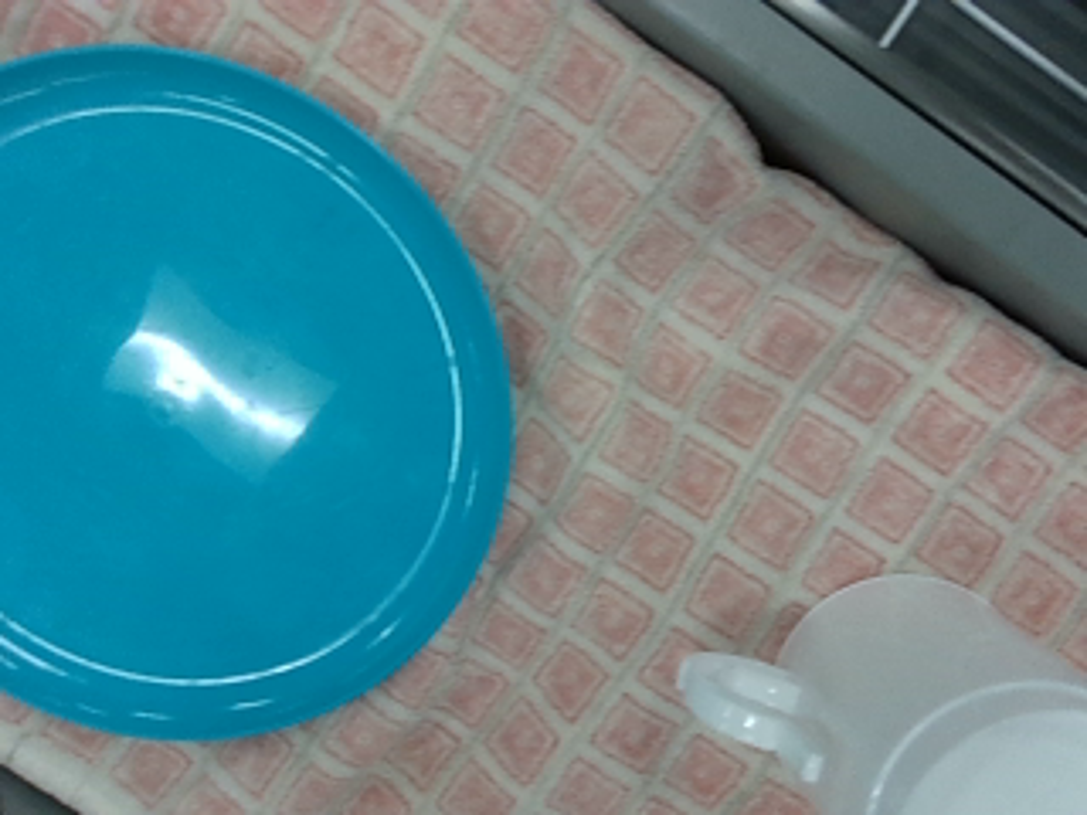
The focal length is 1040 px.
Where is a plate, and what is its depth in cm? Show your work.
Pixel: (256, 409)
Edges: (256, 76), (256, 731)
Apparent span = 731 - 76 = 655 px
Physical span: about 16.7 cm
Distance = focal length * physical span / apparent span = 1040 * 16.7 / 655 = 26.5 cm
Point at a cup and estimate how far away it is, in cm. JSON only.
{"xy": [908, 704], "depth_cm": 21.2}
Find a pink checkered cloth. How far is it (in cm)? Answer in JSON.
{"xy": [772, 415], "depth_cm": 27.0}
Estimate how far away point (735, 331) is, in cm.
26.5
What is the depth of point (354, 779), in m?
0.287
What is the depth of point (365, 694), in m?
0.279
